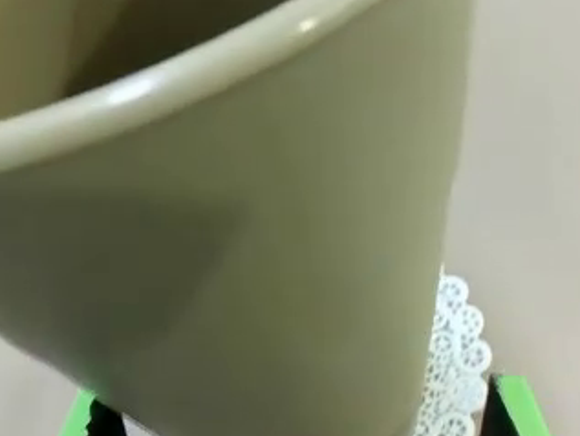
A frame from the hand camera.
Q1. Give the depth of the spot at (491, 169) relative to the camera. Measure in meters.
A1. 0.222 meters

Q2. Give the depth of the spot at (465, 394) relative to the camera. Measure in meters.
A2. 0.178 meters

Q3. Give the depth of the spot at (277, 306) relative to the camera. Measure in meters.
A3. 0.068 meters

Q4. Give the depth of the spot at (85, 50) relative to the camera. Measure in meters.
A4. 0.114 meters

Q5. Give the depth of the spot at (562, 310) relative to the camera. Measure in meters.
A5. 0.187 meters

Q6. Give the depth of the spot at (520, 321) relative to the camera. Measure in meters.
A6. 0.188 meters

Q7. distance from camera to the spot at (88, 407)? Measure in meters.
A7. 0.119 meters

Q8. How much distance lies between the spot at (562, 310) and the spot at (465, 394), point to point? Measure in meters.
A8. 0.040 meters

